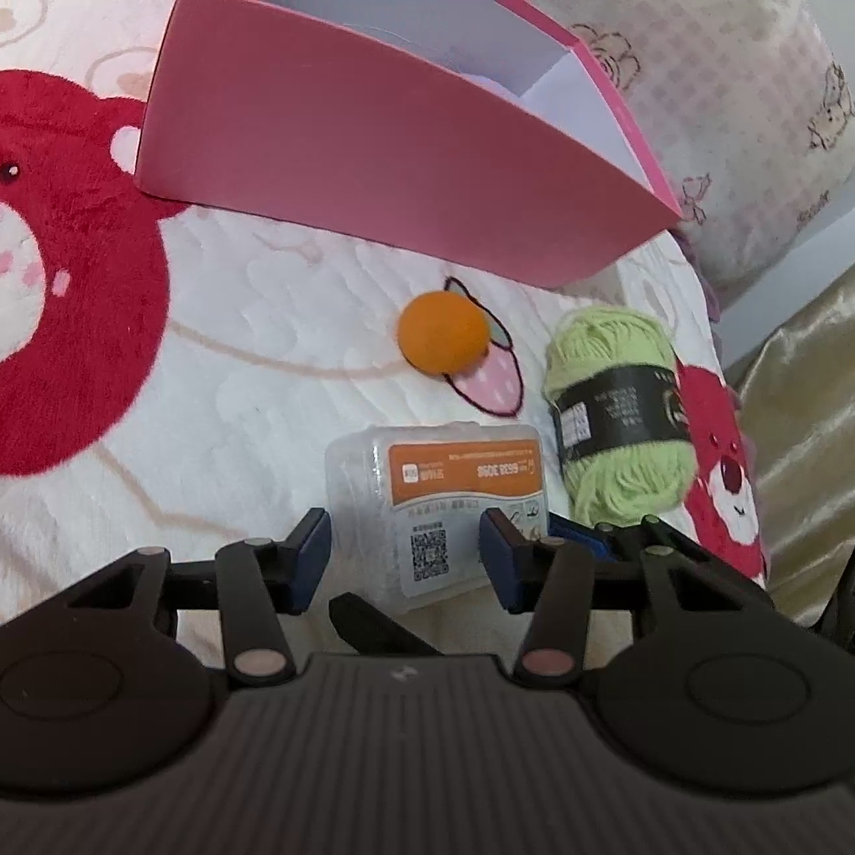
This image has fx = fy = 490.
[request] How far is the pink box near (463,131) from where the picture was taken, in cm?
[reply] Roughly 17.8 cm
[request] What distance separates the orange egg-shaped sponge near (441,331) from the camera, in cm?
[reply] Roughly 21.7 cm
[request] The pink box near (463,131) is how far from the orange egg-shaped sponge near (441,331), in cm?
[reply] Roughly 8.9 cm
[request] narrower than 6.2 cm, the orange egg-shaped sponge near (441,331)?
[reply] Yep
